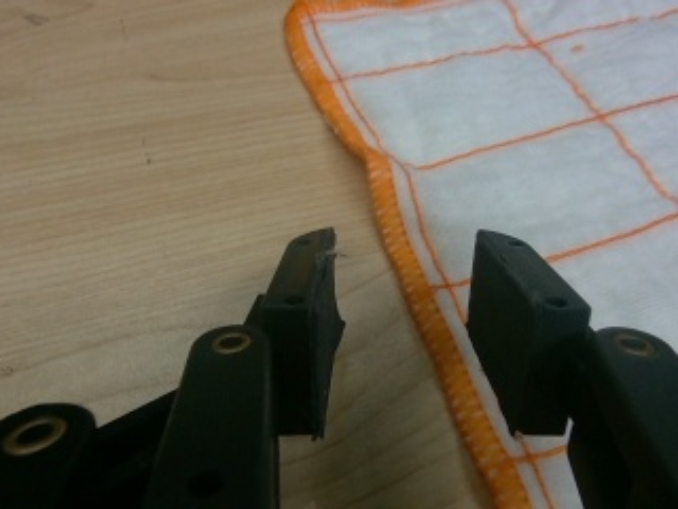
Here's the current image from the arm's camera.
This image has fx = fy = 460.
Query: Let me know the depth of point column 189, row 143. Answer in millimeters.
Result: 153 millimeters.
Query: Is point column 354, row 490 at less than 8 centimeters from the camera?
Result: Nope.
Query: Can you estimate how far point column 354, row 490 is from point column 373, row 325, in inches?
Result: 1.6 inches.
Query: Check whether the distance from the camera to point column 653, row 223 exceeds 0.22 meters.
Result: Nope.
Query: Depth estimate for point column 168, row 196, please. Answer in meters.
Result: 0.142 meters.
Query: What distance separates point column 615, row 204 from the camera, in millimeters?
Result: 142 millimeters.
